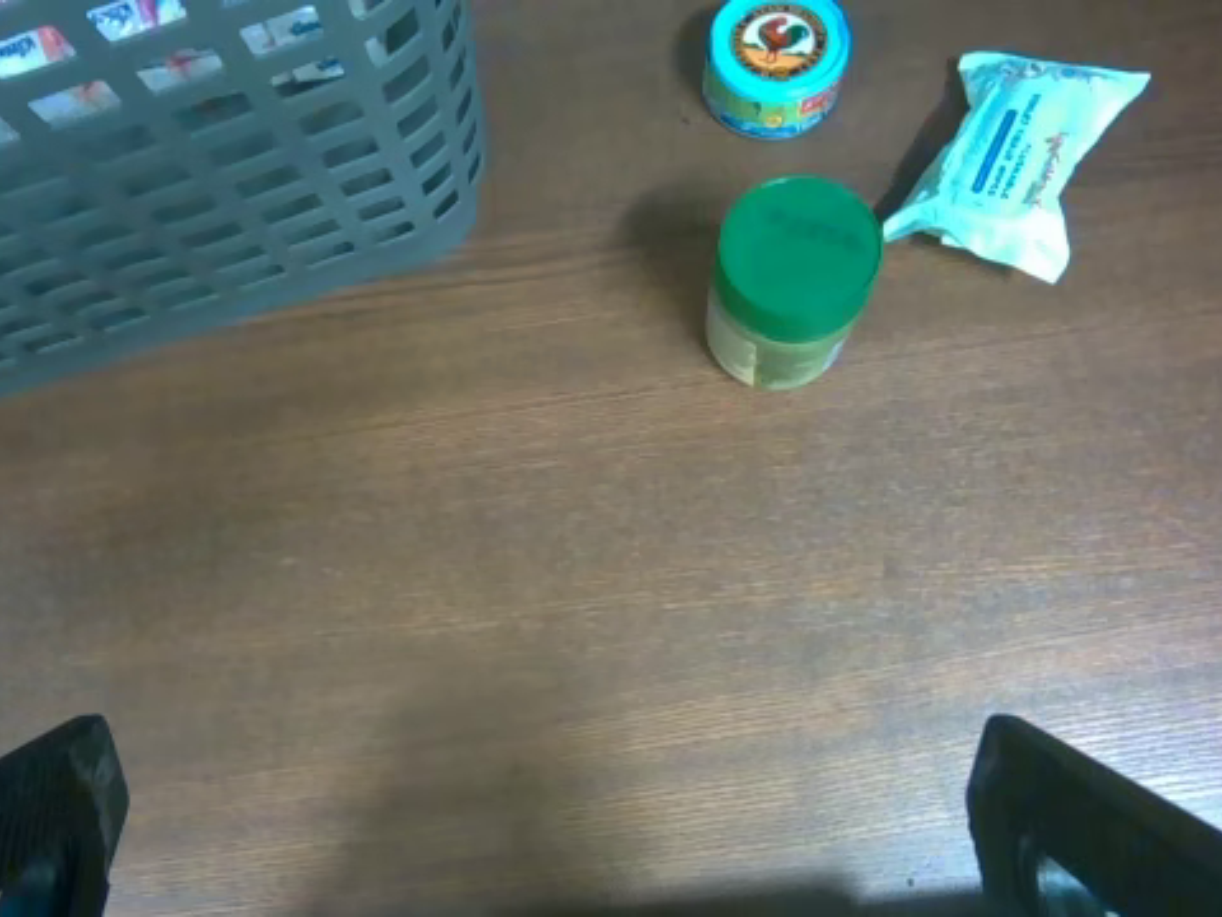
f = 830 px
Query: Edge to edge, how wide is the green-lidded jar?
Result: 6 centimetres
Query: ok so the small round tin and the green-lidded jar, which one is further away from the camera in this shot
Result: The small round tin
Query: Measure longest side of the green-lidded jar.
Result: 10 centimetres
